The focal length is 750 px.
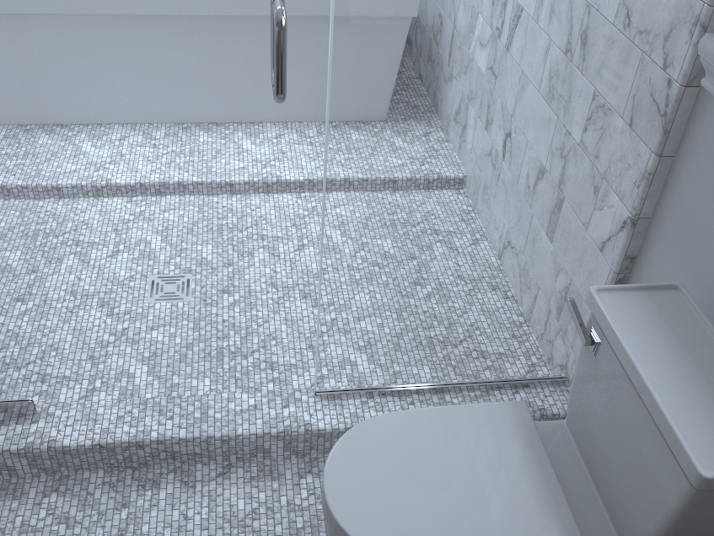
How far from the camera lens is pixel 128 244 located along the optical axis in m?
3.62

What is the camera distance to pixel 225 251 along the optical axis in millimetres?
3680

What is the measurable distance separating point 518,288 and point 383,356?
1.00 meters

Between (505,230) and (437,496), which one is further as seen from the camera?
(505,230)

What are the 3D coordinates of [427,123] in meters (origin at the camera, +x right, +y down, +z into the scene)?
(0.45, -0.92, 4.74)

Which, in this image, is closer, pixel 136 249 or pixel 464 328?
pixel 136 249

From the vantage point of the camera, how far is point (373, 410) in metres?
1.98

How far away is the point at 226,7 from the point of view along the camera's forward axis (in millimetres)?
4205

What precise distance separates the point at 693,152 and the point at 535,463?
72 cm

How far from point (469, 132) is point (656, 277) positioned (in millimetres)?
2910

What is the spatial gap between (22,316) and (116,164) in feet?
3.20

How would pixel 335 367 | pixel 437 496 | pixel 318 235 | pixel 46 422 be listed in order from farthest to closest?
pixel 318 235 > pixel 335 367 > pixel 46 422 > pixel 437 496

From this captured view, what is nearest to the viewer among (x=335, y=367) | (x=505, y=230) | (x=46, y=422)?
(x=46, y=422)

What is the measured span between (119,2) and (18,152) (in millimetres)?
983

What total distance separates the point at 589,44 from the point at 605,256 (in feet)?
3.73

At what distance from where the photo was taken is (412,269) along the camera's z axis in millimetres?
4024

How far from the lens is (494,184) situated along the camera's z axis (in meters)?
4.33

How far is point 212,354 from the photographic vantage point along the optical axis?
11.1 feet

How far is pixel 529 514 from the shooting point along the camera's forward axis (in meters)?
1.35

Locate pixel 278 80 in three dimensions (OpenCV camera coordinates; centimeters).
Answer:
(-14, -34, 136)

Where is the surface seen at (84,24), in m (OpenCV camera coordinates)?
(-1.49, -1.33, 4.07)

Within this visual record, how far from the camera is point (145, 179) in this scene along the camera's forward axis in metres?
3.86
